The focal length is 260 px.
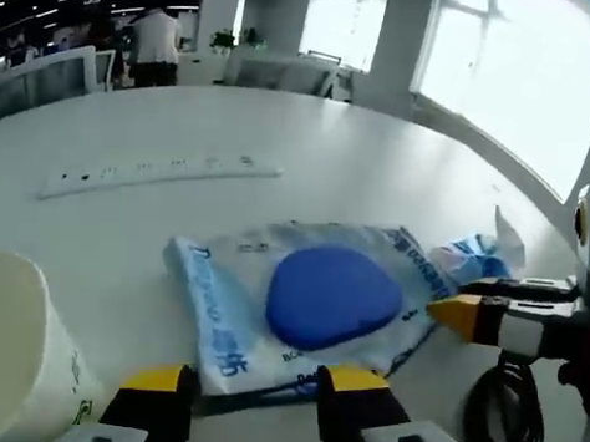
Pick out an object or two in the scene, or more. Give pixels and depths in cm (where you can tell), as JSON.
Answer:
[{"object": "white counter", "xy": [380, 176], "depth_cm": 34.1}, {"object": "power strip", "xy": [161, 171], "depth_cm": 25.8}, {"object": "black cable coil", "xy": [503, 412]}, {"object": "wet-wipe pack", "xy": [311, 299], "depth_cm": 15.7}]

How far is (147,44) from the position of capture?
5.361 feet

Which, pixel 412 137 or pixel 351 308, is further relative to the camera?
pixel 412 137

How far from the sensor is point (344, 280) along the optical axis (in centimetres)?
17.3

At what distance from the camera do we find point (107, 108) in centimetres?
42.0

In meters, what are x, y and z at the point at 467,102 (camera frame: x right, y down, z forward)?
(1.452, -1.000, 1.690)

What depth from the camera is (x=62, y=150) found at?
0.275 meters

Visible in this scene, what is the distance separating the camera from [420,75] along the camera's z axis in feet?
6.680

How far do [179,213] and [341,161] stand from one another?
224 millimetres

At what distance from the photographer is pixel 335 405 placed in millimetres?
72

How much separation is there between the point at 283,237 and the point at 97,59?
879 millimetres

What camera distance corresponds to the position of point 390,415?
63mm

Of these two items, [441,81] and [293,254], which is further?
[441,81]

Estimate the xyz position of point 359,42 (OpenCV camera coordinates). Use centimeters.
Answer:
(81.9, -213.9, 258.2)

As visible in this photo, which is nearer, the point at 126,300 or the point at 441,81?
the point at 126,300

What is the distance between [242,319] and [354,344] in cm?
6.9

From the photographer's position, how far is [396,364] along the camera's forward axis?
0.140 meters

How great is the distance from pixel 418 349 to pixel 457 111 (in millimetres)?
2354
